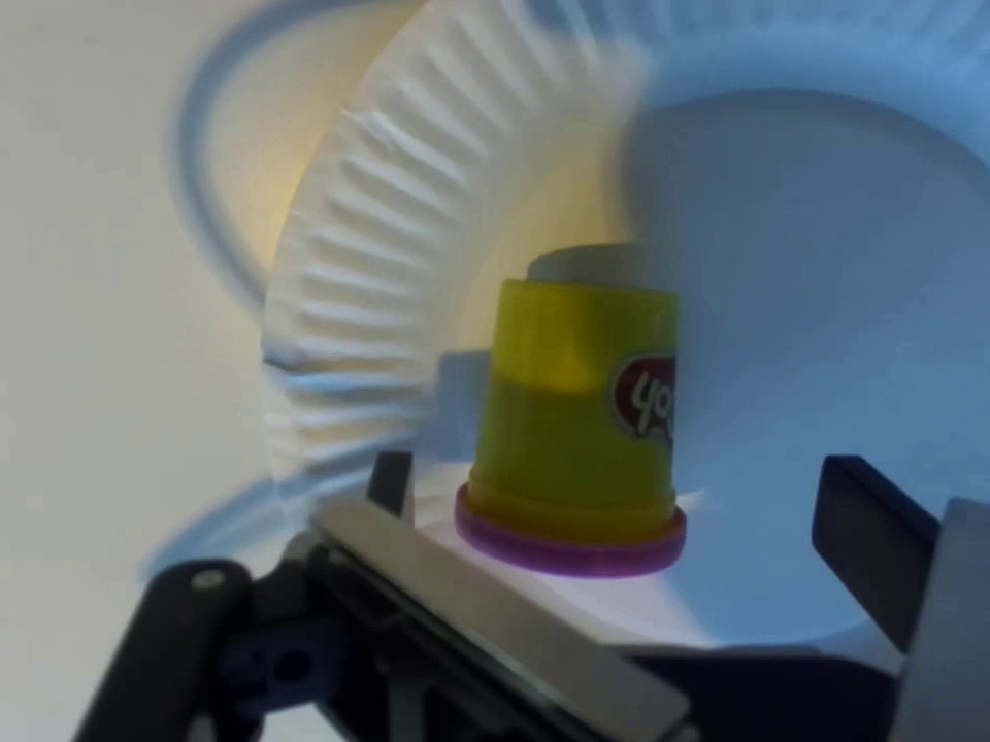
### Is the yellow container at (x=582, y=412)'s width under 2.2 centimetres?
No

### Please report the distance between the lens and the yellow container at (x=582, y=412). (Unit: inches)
5.5 inches

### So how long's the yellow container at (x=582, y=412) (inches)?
2.1 inches

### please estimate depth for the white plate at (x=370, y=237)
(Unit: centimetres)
16.8 centimetres

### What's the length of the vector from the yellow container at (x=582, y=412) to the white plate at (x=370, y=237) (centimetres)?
6.4 centimetres

